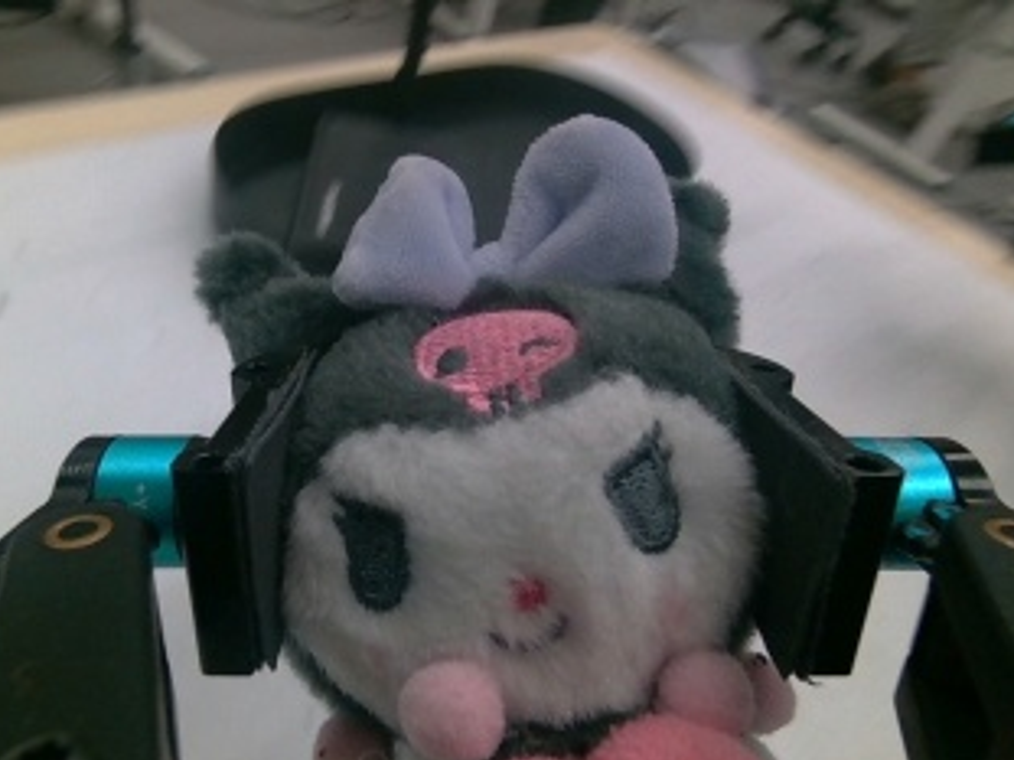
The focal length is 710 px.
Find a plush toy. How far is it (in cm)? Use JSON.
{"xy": [523, 510], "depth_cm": 7.7}
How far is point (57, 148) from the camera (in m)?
0.336
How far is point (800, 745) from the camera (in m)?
0.215
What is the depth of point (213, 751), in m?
0.179
